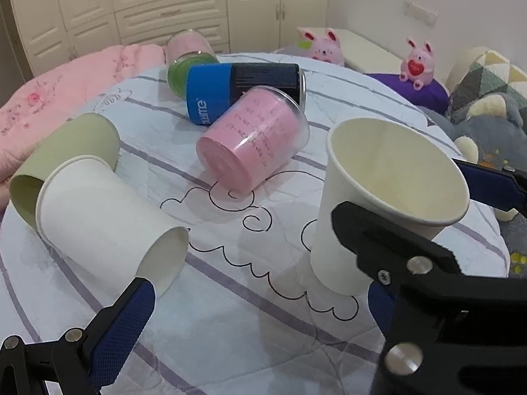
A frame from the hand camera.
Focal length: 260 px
Input: If a person carried the green-lidded jar to the pink cup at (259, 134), would they be moving it farther from the camera or closer to the camera?
Output: closer
Input: In the photo, compared with the pink cup, is the green-lidded jar down or up?
Output: up
Input: Toward the blue-capped can at (215, 86), how far does the green-lidded jar at (189, 49) need to go in each camera direction: left/right, up/down, forward/back? (Unit: mm) Count right and up and forward as positive.
Output: +42, -77, -42
Input: With an aperture of 100 millimeters, is the gripper too narrow for the pink cup? True or false?
Output: false
